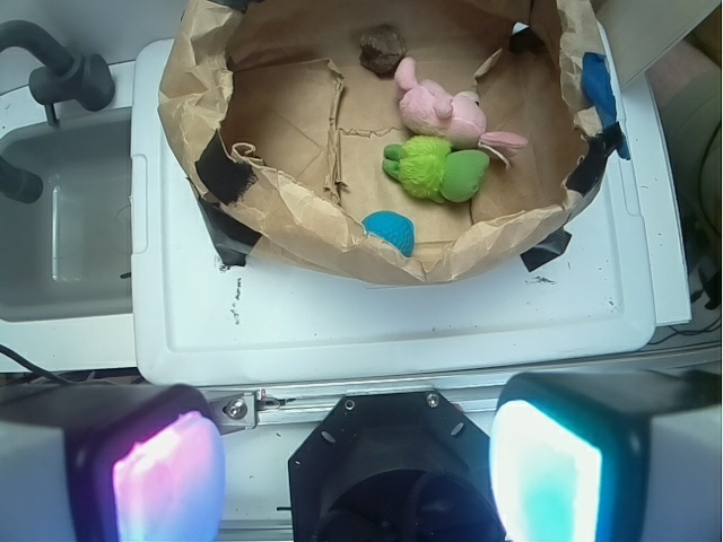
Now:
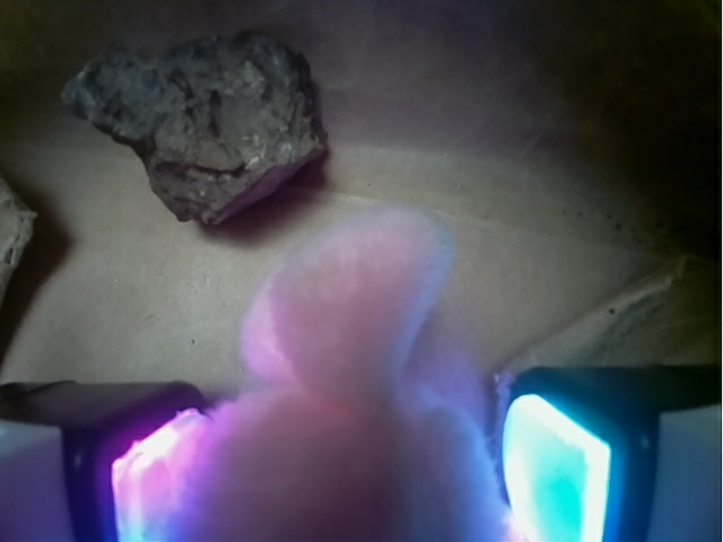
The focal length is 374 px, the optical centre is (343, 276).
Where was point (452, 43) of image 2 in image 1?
[430, 20]
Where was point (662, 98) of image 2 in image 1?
[480, 21]
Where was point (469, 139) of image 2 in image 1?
[438, 42]
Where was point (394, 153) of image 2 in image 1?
[421, 49]
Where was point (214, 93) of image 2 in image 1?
[388, 39]
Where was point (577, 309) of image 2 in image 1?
[473, 74]
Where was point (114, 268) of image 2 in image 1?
[360, 91]
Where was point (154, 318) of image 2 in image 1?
[375, 99]
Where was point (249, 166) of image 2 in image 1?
[398, 53]
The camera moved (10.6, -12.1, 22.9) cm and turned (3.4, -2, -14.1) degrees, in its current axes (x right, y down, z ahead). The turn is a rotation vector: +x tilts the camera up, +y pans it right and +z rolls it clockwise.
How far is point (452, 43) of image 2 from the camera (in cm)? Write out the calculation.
In image 1: (430, 20)
Lens distortion: too large to triangulate
Depth ≈ 6.6 cm
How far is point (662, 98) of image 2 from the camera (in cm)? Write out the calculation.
In image 1: (480, 21)
Lens distortion: too large to triangulate
Depth ≈ 6.1 cm
